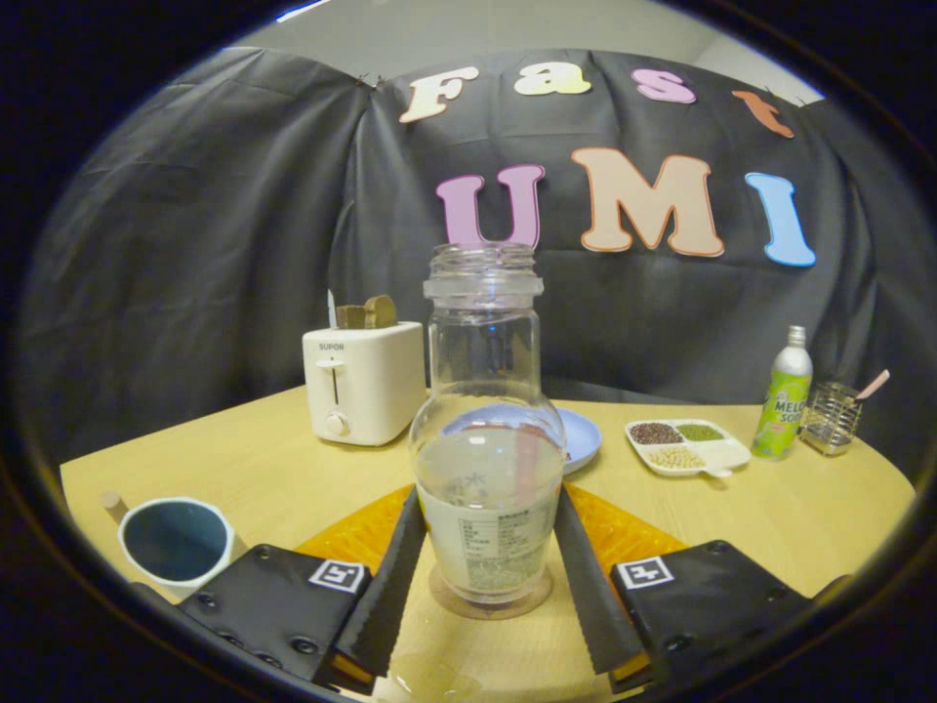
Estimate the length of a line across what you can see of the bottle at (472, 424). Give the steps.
Physical size ≈ 5.5 cm
Edges: (412, 424), (561, 424)
Apparent size = 561 - 412 = 149 px
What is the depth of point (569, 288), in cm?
70.0
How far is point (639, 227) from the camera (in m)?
0.605
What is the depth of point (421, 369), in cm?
50.8
